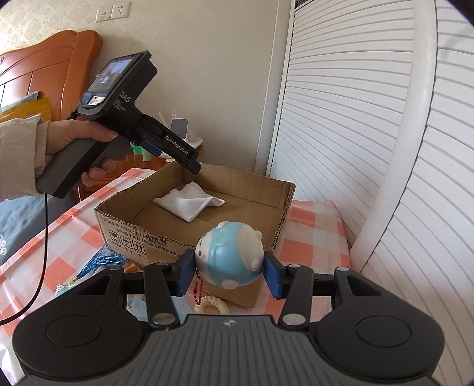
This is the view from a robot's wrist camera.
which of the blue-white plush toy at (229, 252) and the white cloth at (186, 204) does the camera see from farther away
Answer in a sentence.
The white cloth is more distant.
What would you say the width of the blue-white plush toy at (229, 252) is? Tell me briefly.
roughly 1.5 inches
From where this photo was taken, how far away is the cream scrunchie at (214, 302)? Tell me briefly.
About 10.0 inches.
